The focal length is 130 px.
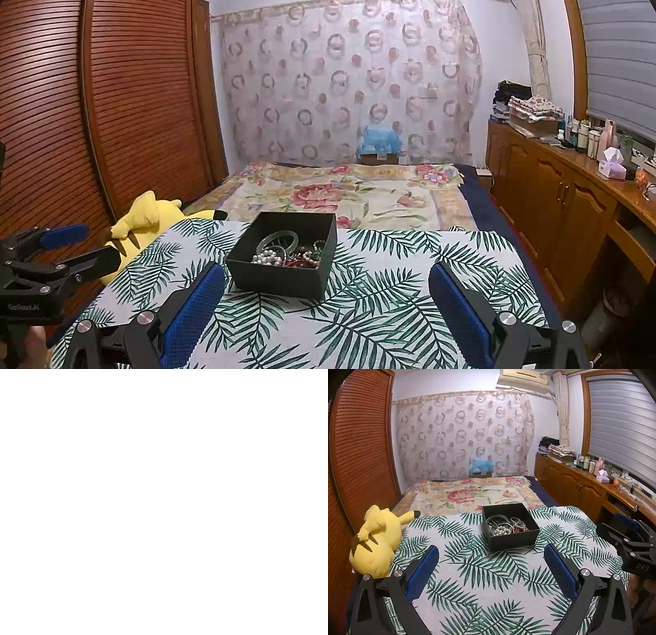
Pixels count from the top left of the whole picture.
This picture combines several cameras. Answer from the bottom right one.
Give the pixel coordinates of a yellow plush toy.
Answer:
[375, 540]

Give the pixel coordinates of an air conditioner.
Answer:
(524, 377)

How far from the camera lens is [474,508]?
992mm

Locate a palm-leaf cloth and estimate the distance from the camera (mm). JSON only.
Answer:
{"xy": [491, 576], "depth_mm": 250}

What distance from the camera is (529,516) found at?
1.178 feet

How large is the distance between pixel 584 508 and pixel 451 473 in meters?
1.992

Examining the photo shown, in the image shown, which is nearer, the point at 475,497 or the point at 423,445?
the point at 475,497

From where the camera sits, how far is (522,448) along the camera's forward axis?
2.057 m

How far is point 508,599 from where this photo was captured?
203 mm

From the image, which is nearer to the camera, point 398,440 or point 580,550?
point 580,550

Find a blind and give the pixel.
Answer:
[623, 427]

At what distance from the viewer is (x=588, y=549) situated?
0.298 metres

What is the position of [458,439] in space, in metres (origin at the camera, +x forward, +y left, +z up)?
(1.841, 0.513, 0.987)

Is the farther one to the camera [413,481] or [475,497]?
[413,481]

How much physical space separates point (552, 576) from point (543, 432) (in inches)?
93.97

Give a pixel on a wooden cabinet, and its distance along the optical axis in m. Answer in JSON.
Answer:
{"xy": [576, 483], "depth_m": 1.317}

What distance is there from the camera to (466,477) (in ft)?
7.061

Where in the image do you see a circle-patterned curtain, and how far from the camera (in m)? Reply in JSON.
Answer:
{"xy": [464, 436], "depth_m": 1.836}

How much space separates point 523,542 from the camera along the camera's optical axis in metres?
0.317

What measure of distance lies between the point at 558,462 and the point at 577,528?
154.8 centimetres

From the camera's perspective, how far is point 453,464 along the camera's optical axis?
200.6 centimetres

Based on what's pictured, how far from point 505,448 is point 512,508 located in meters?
1.876

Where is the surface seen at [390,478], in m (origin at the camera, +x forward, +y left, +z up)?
(0.969, 0.966, 0.242)
